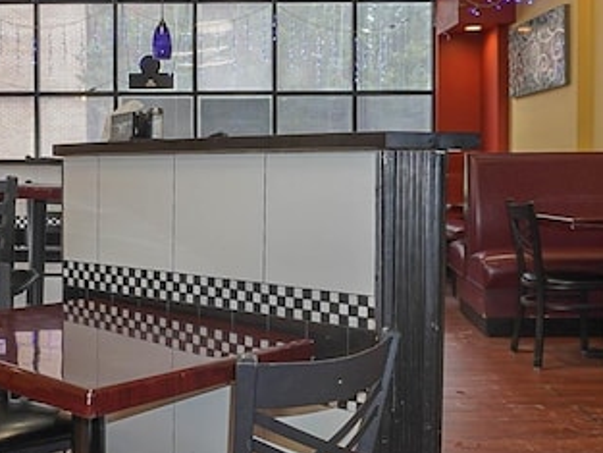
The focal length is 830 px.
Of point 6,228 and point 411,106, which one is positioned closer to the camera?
point 6,228

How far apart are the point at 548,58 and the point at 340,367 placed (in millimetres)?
7045

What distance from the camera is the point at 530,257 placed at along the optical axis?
5447 millimetres

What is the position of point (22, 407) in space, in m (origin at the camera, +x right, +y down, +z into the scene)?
(-0.78, 0.51, 2.27)

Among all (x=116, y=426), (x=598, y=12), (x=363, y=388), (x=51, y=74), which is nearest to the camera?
(x=363, y=388)

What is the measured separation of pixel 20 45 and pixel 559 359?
677 cm

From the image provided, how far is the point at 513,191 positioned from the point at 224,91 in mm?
4167

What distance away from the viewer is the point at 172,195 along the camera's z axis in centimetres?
241

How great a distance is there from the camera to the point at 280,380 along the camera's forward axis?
51.1 inches

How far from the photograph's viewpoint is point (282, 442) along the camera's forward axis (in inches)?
84.2

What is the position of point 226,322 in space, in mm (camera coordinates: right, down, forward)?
(-202, 256, 2213)

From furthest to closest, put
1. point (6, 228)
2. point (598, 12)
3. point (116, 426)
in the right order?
point (598, 12), point (6, 228), point (116, 426)

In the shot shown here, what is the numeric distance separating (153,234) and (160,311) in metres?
0.24

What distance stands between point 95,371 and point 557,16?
6.89m

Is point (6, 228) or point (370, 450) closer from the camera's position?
point (370, 450)

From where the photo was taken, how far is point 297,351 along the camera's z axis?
1867 mm

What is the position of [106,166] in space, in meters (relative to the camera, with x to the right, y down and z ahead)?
(-0.62, -0.19, 2.61)

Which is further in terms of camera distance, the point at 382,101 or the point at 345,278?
the point at 382,101

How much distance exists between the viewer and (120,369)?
1.59 metres

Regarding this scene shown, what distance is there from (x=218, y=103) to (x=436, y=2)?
269 centimetres

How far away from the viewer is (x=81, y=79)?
915 cm

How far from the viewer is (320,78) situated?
30.8 ft

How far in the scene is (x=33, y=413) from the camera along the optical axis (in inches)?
87.3
